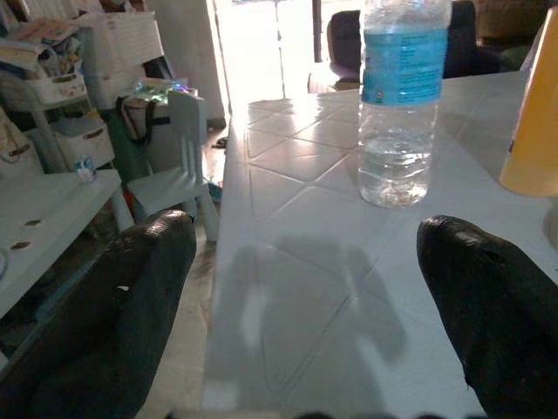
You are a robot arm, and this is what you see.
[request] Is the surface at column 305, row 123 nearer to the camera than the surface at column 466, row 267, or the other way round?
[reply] the surface at column 466, row 267
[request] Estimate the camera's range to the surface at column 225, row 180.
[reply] 38.8 centimetres
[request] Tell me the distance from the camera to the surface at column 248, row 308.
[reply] 21.8 centimetres
